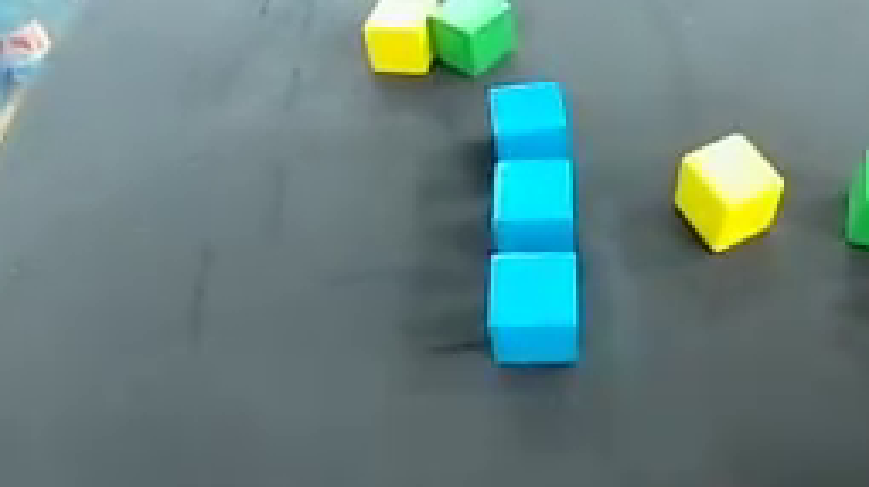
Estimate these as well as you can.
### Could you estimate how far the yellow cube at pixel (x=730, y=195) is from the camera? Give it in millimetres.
262 millimetres

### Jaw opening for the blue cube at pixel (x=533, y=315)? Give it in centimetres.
3.0 centimetres

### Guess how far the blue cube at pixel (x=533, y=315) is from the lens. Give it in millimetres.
243 millimetres

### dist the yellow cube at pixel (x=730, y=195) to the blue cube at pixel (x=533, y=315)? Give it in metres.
0.090 metres

